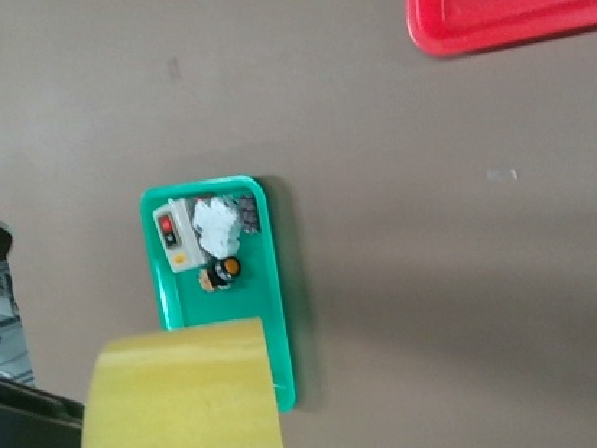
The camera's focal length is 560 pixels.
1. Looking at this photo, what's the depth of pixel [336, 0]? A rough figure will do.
64 centimetres
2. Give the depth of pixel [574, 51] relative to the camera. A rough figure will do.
52 centimetres
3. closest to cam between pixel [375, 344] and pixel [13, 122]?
Pixel [375, 344]
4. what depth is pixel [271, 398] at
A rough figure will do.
14 centimetres
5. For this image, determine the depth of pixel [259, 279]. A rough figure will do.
77 centimetres
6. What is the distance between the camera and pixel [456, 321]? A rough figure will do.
63 centimetres
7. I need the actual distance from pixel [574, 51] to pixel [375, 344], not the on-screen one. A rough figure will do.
38 centimetres
